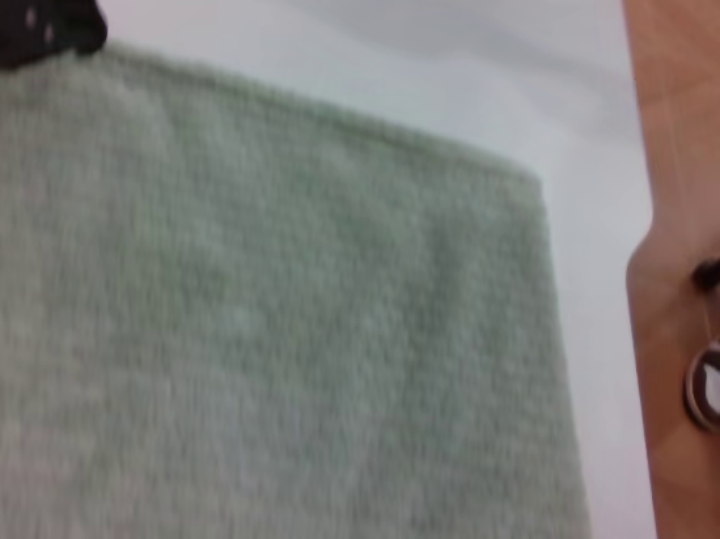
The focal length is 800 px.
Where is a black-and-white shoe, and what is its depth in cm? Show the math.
Pixel: (703, 372)
Endpoints: (702, 352), (702, 427)
Size in the image = 427 - 352 = 75 px
Real size ≈ 12.9 cm
Distance = focal length * real size / size in the image = 800 * 12.9 / 75 = 137.6 cm
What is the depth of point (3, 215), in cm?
31.0
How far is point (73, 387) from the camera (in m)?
0.282
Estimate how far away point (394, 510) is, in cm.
29.4
